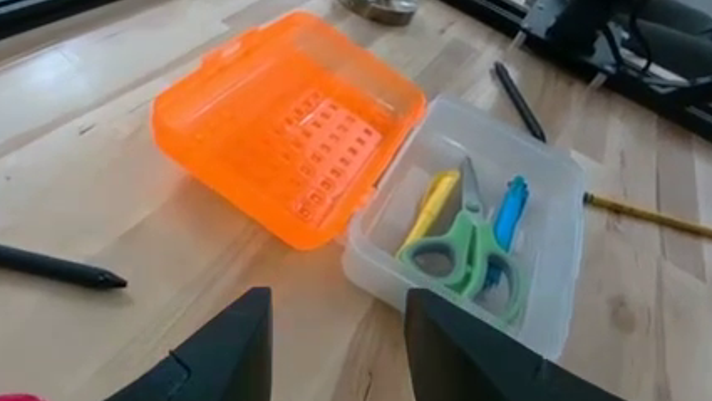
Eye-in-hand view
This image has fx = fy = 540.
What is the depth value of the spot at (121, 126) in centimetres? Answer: 34.7
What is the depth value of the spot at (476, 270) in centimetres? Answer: 33.3
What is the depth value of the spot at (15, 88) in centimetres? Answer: 33.7
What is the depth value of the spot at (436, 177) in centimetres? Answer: 41.6
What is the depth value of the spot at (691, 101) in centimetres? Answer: 69.3
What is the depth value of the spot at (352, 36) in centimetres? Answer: 56.7
